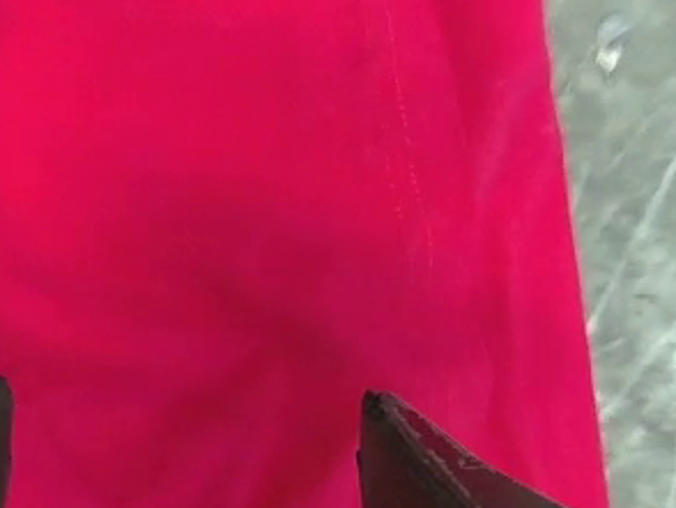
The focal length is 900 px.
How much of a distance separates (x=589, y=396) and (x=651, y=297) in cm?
4.0

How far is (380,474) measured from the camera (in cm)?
13.3

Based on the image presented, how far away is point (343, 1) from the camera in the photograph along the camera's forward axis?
262mm

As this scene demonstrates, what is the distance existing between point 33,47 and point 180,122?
0.143 ft

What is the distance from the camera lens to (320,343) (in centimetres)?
26.0

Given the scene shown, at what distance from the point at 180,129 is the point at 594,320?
147mm

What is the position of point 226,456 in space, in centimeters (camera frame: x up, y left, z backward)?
(-5.7, 3.2, -24.9)

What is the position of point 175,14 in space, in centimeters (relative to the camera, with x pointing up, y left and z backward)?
(6.5, 4.5, -24.5)

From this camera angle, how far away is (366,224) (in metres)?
0.260

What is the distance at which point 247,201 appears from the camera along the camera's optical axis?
24.9 cm

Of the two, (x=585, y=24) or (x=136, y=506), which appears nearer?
(x=136, y=506)

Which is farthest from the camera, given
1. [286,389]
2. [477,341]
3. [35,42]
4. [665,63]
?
[665,63]

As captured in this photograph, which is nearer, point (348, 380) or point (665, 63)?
point (348, 380)

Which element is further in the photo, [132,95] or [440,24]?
[440,24]

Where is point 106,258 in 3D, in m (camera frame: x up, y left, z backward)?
(-0.001, 0.062, -0.238)

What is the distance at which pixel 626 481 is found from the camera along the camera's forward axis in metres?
0.307

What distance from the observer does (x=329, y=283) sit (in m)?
0.258

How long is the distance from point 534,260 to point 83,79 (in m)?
0.145

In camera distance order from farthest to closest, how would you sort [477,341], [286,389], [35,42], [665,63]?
[665,63] > [477,341] > [286,389] > [35,42]

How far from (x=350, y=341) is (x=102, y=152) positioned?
8.8 cm

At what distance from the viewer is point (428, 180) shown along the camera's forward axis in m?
0.266

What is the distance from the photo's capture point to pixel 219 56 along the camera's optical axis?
24.9cm

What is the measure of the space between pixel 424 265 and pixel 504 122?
4.8 centimetres
